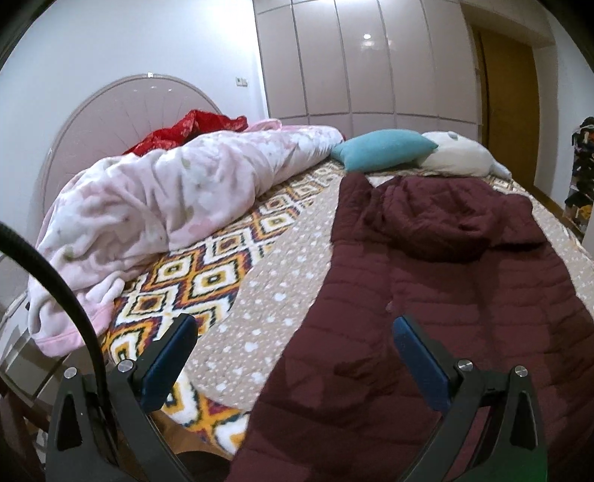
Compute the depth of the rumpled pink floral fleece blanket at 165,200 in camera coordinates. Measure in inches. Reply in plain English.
18.4in from the camera.

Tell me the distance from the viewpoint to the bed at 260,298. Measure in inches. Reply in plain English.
Maybe 13.4in.

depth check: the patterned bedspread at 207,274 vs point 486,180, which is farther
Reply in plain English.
Point 486,180, it's more distant.

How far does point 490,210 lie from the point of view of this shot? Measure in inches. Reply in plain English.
About 11.0in from the camera.

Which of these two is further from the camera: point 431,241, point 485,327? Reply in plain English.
point 431,241

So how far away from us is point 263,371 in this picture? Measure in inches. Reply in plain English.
The depth is 9.0in.

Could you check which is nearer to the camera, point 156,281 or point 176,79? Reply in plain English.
Point 156,281 is closer.

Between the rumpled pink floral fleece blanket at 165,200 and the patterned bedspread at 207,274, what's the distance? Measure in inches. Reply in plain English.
About 8.3in, straight-line.

